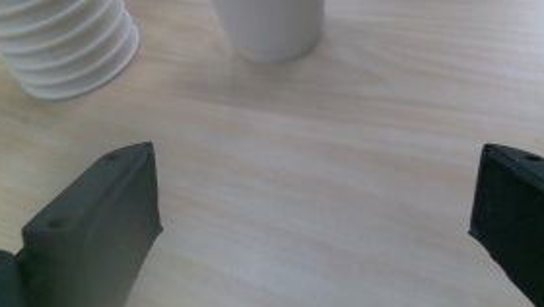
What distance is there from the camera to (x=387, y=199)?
0.190 meters

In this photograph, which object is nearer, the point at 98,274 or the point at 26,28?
the point at 98,274

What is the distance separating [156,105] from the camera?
25.4 centimetres

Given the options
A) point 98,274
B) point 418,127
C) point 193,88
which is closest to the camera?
point 98,274

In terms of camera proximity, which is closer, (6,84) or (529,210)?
(529,210)

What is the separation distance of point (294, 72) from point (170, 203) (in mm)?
105

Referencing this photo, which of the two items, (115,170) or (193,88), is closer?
(115,170)

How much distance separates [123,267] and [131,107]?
190 millimetres

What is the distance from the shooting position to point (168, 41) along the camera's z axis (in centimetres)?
29.4

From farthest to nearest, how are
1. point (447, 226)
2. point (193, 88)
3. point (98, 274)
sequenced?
point (193, 88) → point (447, 226) → point (98, 274)

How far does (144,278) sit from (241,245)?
0.044 meters

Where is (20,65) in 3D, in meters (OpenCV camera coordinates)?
(-0.151, -0.053, 0.252)

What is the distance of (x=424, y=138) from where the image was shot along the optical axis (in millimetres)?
206

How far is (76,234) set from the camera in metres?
0.066

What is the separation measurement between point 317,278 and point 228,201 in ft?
0.188

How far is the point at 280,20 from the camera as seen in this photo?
0.758 feet

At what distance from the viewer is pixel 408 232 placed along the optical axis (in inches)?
7.03

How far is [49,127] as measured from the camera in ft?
0.847

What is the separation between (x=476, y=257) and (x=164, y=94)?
0.190m

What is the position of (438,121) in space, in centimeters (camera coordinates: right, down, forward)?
(8.4, -1.6, 21.2)

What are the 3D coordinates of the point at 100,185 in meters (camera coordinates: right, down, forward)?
(-0.031, 0.006, 0.078)

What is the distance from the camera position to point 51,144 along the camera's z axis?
248 millimetres

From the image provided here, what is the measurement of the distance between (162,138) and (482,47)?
7.47 inches
